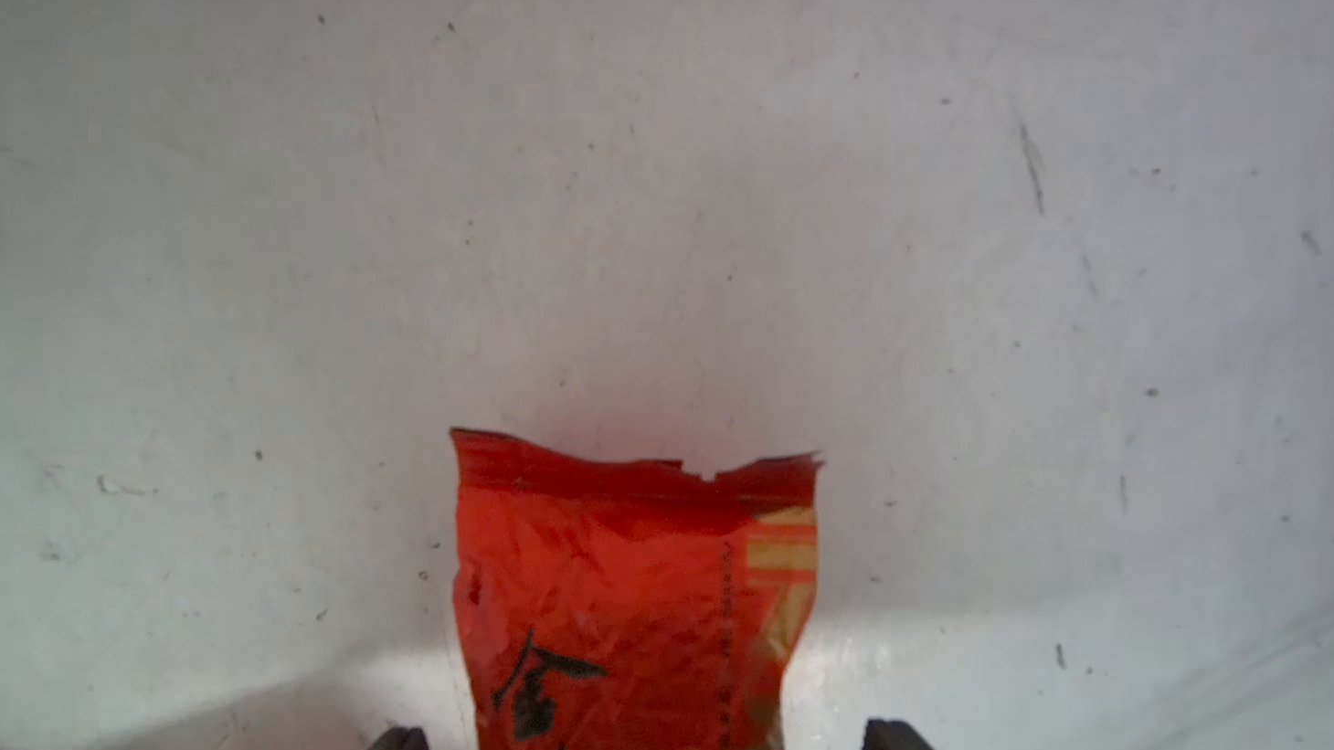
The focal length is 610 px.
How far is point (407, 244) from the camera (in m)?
0.098
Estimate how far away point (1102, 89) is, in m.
0.095
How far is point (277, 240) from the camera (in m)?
0.097
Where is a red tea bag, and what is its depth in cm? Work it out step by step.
Pixel: (638, 578)
Endpoints: (472, 688), (778, 688)
Size in pixels = 778 − 472 = 306 px
Real size ≈ 4.2 cm
Distance from the camera = focal length × real size / size in pixels = 610 × 4.2 / 306 = 8.4 cm
